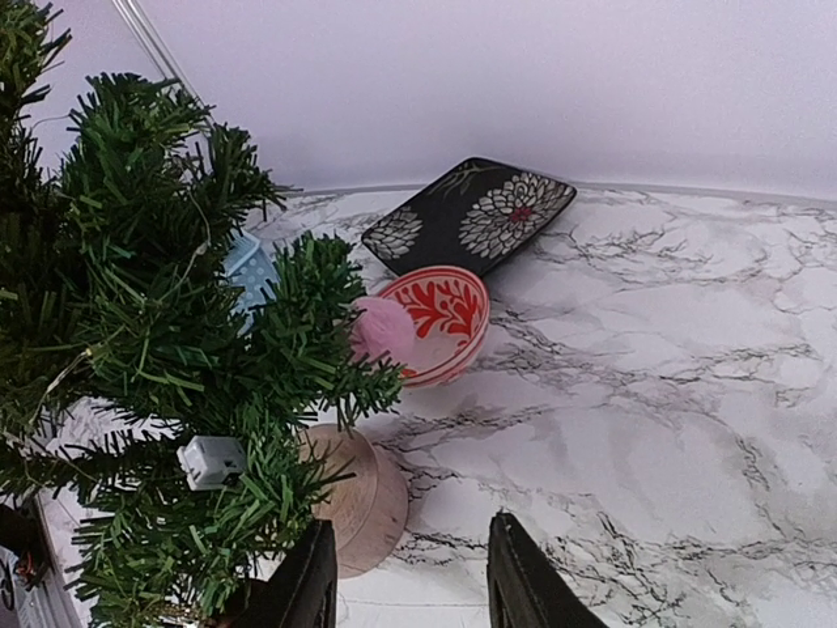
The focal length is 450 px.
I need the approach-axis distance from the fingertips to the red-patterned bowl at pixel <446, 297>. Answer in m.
0.293
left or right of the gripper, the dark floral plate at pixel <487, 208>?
right
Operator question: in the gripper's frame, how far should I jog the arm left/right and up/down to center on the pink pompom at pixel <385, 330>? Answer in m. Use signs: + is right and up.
-0.014, -0.044
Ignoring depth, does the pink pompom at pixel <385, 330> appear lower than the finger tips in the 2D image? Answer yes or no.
No
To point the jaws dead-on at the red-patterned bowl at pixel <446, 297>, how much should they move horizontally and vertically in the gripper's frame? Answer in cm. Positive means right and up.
3.4, -7.2
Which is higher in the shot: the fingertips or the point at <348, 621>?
The fingertips
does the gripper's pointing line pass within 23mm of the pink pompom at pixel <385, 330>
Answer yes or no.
No
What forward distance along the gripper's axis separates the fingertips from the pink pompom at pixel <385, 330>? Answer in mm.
183
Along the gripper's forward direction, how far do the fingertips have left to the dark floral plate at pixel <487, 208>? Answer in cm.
43.8
